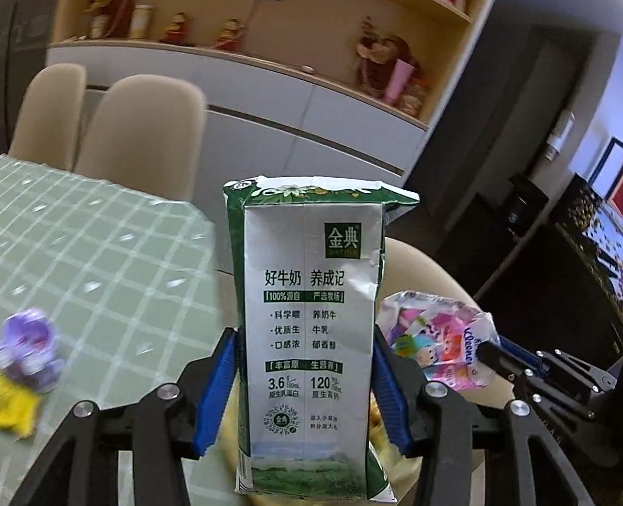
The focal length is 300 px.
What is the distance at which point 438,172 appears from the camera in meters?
2.662

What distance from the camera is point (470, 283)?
1.865m

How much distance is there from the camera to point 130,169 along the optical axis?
73.8 centimetres

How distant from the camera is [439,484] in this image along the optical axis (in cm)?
4.2

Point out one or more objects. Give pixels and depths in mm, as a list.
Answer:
- green checked tablecloth (74, 245): 310 mm

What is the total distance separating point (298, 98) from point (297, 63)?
295 millimetres

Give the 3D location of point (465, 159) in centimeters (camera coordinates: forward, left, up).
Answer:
(245.3, -146.0, 89.6)

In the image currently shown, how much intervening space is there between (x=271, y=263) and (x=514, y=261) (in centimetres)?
207.0

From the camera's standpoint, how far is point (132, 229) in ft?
1.221

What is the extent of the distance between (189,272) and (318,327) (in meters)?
0.299

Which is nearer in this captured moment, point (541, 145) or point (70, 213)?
point (70, 213)

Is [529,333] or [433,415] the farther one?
[529,333]

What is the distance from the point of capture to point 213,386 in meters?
0.078

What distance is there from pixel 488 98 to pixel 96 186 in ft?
9.305

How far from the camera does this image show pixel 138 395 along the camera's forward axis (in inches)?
8.74

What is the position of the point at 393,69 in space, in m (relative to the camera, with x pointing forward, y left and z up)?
(1.024, -0.341, 0.753)

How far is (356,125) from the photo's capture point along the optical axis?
96.9cm

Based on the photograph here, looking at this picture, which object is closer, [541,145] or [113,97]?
[113,97]
